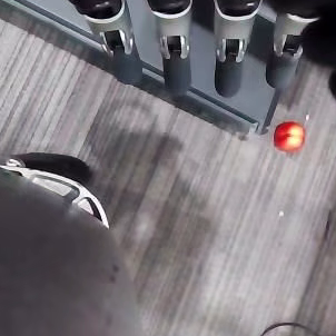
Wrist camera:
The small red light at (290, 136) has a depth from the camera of 66.3 cm.
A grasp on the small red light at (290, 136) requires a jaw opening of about 6.1 cm.
